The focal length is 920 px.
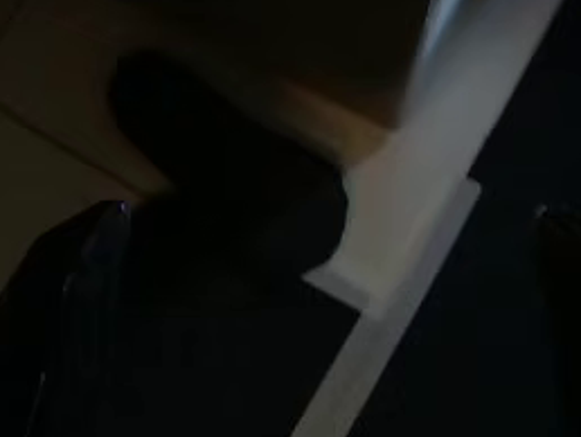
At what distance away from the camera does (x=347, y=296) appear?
560mm

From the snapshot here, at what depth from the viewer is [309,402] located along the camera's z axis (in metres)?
0.548

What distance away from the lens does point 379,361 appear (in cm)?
55.0

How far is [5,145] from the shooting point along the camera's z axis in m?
0.595

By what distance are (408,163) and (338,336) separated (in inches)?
4.43

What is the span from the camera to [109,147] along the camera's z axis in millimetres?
591

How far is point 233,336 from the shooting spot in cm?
55.9

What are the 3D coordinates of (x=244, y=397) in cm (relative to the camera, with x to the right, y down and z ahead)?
(-2.7, 10.2, 55.0)

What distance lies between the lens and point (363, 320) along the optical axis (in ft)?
1.825

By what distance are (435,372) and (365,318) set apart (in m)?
0.050

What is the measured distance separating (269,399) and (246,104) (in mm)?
179

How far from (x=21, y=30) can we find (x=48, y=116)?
65 millimetres

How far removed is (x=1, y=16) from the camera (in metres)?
0.610

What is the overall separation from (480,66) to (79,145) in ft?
0.854

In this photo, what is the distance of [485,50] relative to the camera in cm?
56.5

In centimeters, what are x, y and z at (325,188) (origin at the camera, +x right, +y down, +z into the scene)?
(2.1, -2.0, 56.7)

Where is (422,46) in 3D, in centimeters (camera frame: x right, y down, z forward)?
(6.3, -8.2, 43.2)
